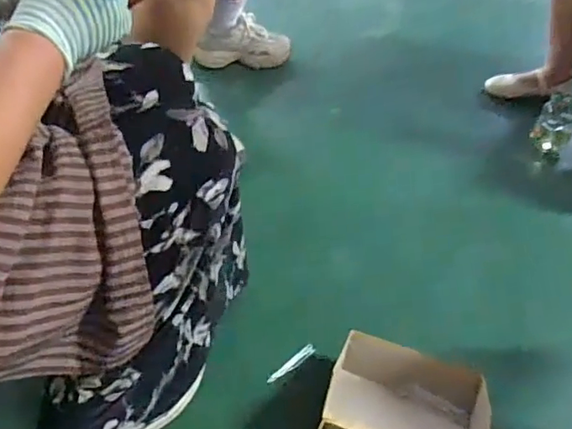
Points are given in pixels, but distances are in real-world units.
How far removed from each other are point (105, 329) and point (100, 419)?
159 millimetres

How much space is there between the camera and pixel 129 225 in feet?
1.916

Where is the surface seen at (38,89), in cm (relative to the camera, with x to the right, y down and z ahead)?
(-22.0, -11.1, 48.5)

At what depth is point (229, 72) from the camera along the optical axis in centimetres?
149.6

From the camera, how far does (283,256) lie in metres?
1.056

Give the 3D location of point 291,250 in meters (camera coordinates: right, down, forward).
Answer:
(0.011, 0.069, 1.058)

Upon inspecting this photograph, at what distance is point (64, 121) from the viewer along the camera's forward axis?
2.127ft

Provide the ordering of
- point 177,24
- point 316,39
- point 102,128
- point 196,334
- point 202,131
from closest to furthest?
1. point 102,128
2. point 202,131
3. point 196,334
4. point 177,24
5. point 316,39

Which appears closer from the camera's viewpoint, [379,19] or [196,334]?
[196,334]

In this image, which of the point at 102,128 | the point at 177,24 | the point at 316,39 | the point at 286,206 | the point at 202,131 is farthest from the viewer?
the point at 316,39

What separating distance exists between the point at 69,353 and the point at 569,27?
1.242 metres

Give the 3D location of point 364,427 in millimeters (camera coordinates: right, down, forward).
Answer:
(102, 276, 719)

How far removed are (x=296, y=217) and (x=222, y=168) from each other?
38.7 cm

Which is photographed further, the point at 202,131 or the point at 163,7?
the point at 163,7

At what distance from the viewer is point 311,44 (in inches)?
73.39

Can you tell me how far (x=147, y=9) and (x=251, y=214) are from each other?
0.414m

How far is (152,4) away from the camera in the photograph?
868 millimetres

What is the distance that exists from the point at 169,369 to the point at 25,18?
473 mm

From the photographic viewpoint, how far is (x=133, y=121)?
718 millimetres

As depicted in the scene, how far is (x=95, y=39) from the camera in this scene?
549 mm

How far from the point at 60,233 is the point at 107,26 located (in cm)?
21.5

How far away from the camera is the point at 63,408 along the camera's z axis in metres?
0.665

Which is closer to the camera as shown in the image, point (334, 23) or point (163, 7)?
point (163, 7)
